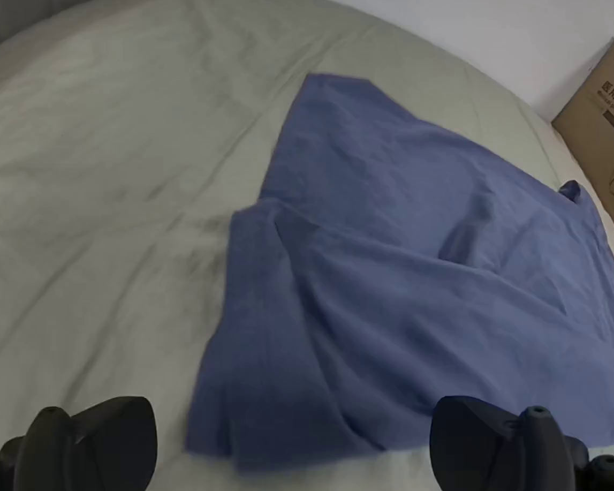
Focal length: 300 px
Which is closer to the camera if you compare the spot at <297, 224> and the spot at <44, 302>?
the spot at <44, 302>
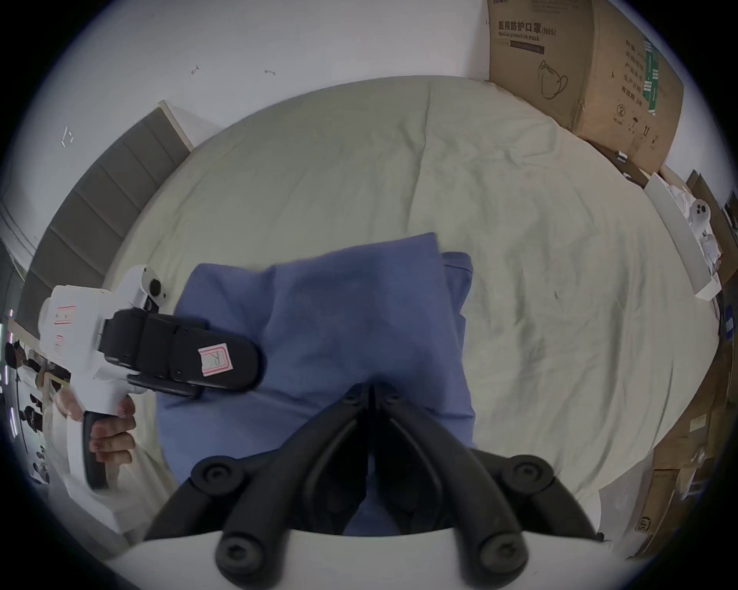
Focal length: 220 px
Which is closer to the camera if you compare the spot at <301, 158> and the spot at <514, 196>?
the spot at <514, 196>
